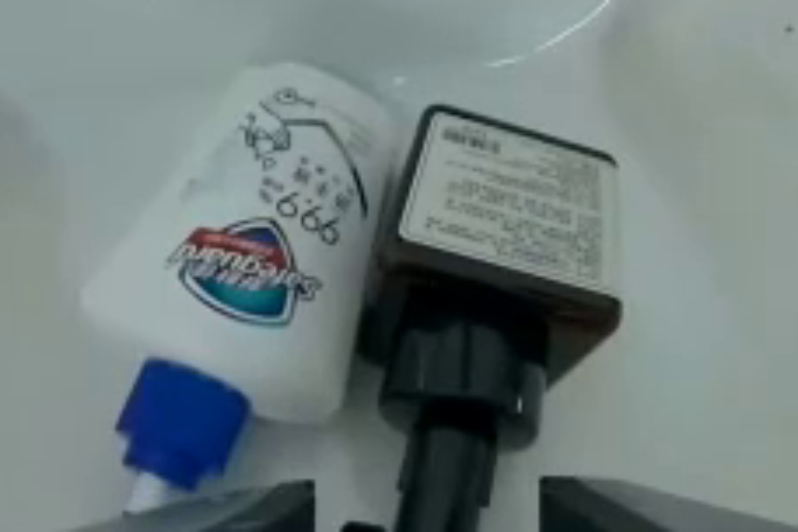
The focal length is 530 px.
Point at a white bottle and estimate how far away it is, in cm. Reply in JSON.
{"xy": [253, 260], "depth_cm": 13.4}
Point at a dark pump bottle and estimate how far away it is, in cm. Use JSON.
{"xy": [495, 239], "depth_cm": 14.6}
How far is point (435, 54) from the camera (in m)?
0.228
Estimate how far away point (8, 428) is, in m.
0.124
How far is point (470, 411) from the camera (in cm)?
13.5
